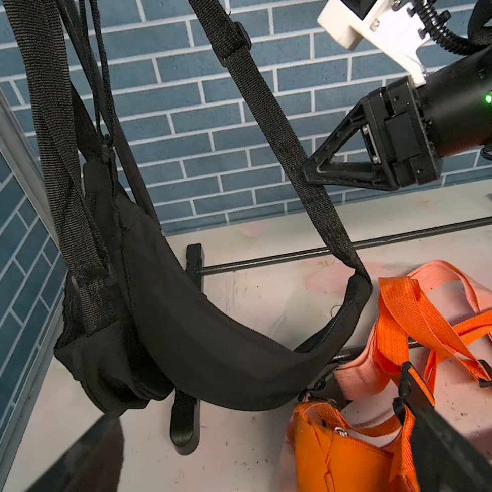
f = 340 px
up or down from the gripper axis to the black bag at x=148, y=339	Down
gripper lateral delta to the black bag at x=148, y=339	Left 91 millimetres
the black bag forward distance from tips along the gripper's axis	133 millimetres
